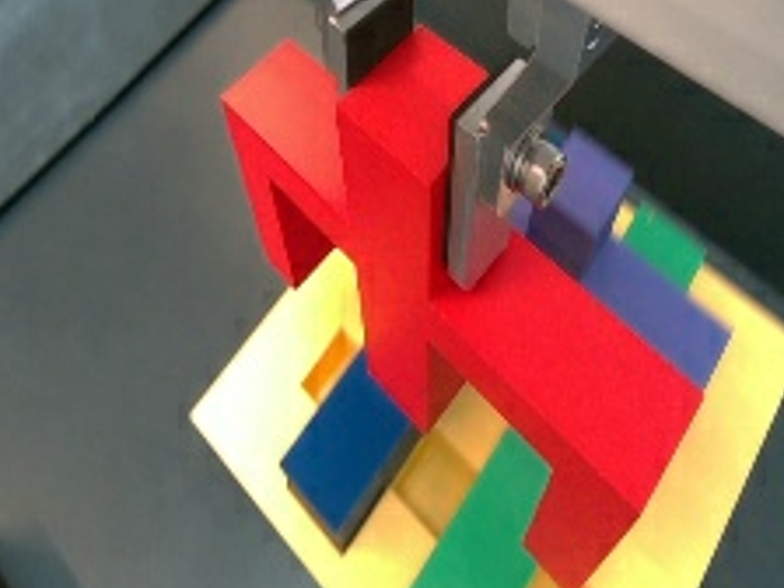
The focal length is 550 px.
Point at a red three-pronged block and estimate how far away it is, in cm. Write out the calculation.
Position in the image: (362, 173)
Edge pixels: (276, 54), (657, 482)
Apparent size = √((657 − 276)² + (482 − 54)²) = 573 px
True size ≈ 16.0 cm
Distance from the camera = focal length × true size ÷ apparent size = 550 × 16.0 ÷ 573 = 15.4 cm
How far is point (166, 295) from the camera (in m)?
0.371
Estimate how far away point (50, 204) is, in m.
0.403
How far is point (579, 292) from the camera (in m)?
0.151
